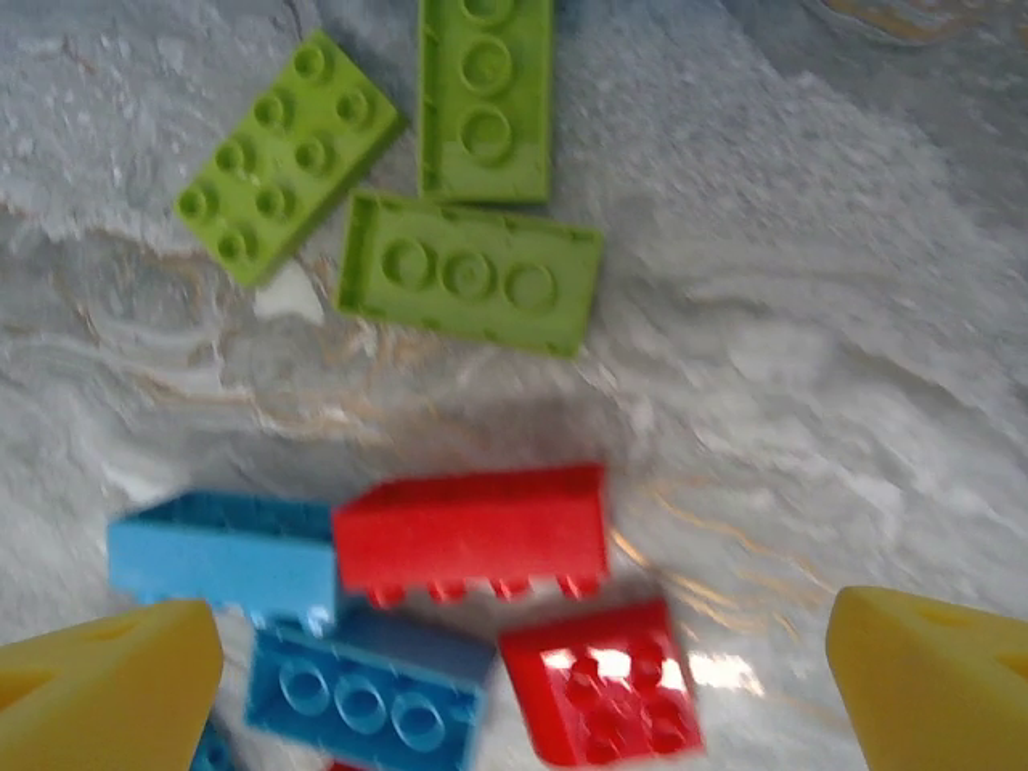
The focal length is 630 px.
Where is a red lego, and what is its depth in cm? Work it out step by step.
Position in the image: (601, 681)
Edge pixels: (523, 708), (688, 672)
Span in pixels = √((688 - 523)² + (708 - 672)²) = 169 px
Physical span ≈ 4.3 cm
Depth = focal length × physical span / span in pixels = 630 × 4.3 / 169 = 16.0 cm
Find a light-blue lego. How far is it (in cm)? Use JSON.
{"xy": [383, 694], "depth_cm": 16.1}
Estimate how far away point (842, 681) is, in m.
0.091
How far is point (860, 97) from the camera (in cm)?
14.6
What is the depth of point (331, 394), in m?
0.178
